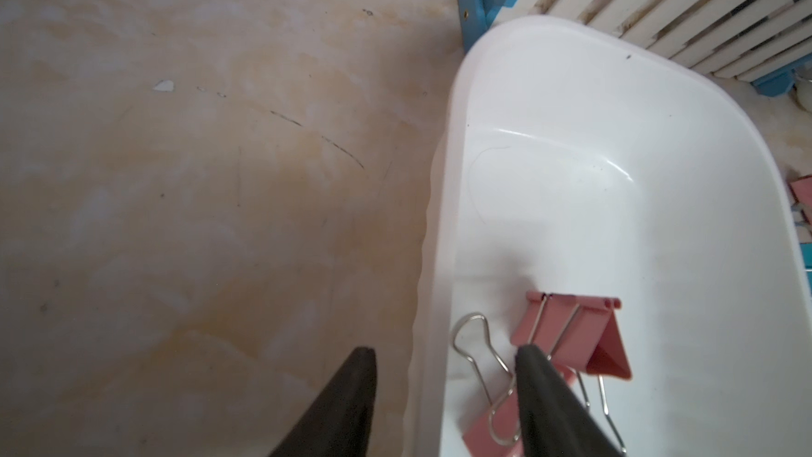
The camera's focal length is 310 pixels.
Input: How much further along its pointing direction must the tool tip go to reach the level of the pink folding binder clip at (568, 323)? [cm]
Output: Roughly 2.4 cm.
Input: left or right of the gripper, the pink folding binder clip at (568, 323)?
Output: Right, no doubt.
